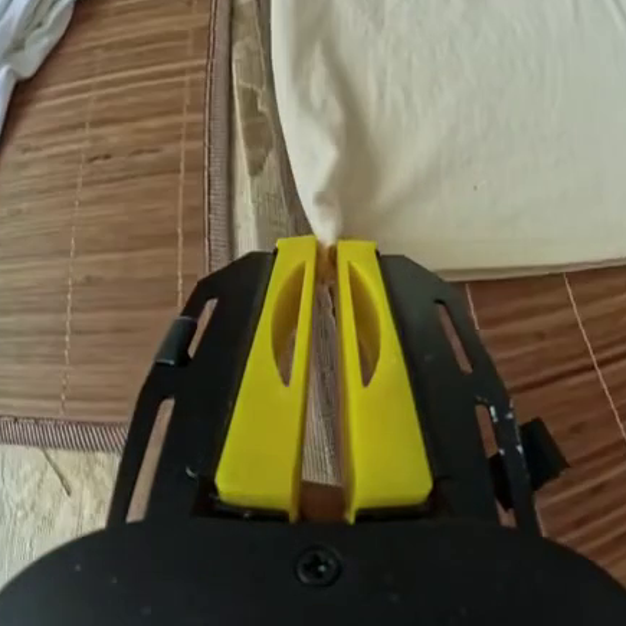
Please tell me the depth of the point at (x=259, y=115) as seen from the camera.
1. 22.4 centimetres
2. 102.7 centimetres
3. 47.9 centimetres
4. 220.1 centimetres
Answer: 1
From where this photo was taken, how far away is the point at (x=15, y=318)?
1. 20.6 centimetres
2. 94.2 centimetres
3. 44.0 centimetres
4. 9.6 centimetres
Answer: 1
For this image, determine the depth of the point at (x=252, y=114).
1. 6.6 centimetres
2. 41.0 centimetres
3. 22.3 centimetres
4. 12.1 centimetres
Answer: 3
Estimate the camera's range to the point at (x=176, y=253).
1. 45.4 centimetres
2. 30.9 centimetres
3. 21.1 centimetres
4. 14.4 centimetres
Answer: 3
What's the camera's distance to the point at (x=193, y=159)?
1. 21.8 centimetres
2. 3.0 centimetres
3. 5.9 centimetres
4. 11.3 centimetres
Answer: 1
